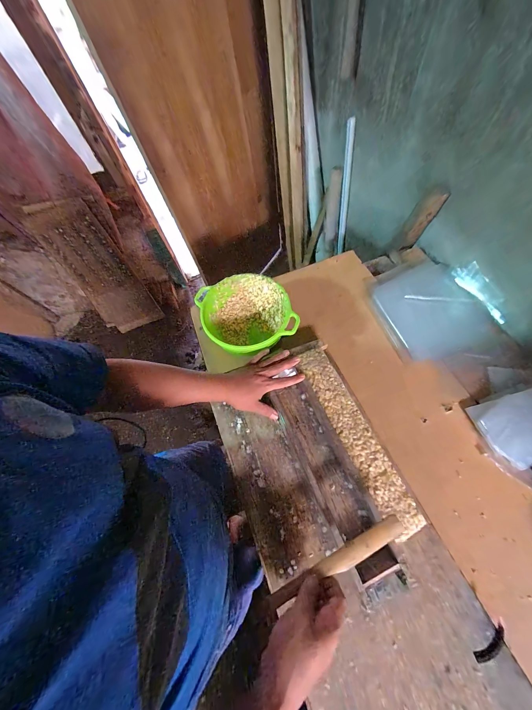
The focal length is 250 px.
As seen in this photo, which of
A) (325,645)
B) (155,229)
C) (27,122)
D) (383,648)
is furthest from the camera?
(155,229)

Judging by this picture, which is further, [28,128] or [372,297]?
[28,128]

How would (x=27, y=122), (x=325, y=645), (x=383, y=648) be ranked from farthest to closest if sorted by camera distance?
(x=27, y=122) → (x=383, y=648) → (x=325, y=645)

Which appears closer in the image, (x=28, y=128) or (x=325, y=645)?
(x=325, y=645)

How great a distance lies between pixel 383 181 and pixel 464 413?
0.956m

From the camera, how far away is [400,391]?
59.3 centimetres

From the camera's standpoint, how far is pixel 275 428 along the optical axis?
0.527 metres

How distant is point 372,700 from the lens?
14.08 inches

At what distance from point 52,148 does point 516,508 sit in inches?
71.47

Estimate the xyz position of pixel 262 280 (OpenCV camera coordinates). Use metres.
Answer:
(-0.008, -0.187, 0.633)

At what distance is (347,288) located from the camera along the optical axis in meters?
0.726

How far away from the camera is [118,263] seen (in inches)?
58.20

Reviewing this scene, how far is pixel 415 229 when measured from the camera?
2.428 ft

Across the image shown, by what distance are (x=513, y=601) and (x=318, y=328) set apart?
1.980 ft

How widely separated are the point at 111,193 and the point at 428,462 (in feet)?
5.857

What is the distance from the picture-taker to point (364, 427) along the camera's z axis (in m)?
0.491

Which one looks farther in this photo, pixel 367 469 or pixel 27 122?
pixel 27 122

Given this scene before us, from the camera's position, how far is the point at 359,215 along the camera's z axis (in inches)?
45.34

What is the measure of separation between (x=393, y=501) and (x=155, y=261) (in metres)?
1.917

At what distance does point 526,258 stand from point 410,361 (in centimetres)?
32.0

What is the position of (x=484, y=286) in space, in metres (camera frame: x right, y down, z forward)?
(0.564, -0.177, 0.650)

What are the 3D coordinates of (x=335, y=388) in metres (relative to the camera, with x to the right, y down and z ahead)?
(0.145, 0.070, 0.528)

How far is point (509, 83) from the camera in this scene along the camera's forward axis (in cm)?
46.5
